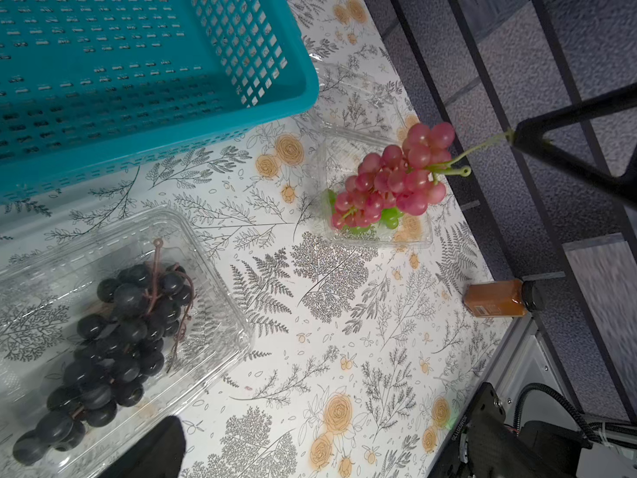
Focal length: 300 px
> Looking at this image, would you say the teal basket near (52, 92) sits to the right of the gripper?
no
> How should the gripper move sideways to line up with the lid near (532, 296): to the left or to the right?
right
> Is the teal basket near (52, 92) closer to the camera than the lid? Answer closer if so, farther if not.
closer
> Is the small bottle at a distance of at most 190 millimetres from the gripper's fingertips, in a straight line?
no
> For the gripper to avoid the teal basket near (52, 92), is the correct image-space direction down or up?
down
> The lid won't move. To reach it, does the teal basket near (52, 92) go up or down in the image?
down
